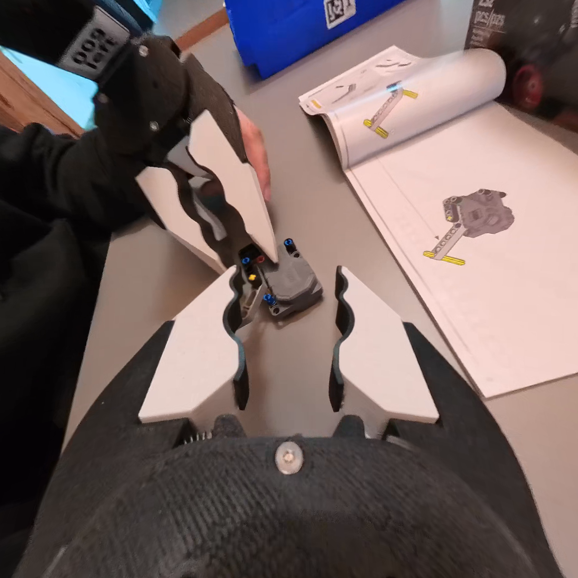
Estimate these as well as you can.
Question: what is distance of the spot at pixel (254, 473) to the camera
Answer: It's 4.7 cm away.

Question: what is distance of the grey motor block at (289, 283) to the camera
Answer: It's 16.4 cm away.

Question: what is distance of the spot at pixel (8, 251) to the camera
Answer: It's 23.4 cm away.

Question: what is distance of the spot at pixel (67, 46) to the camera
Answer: It's 12.6 cm away.

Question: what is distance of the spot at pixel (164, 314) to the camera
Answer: It's 22.4 cm away.

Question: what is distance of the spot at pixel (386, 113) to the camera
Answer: It's 19.1 cm away.

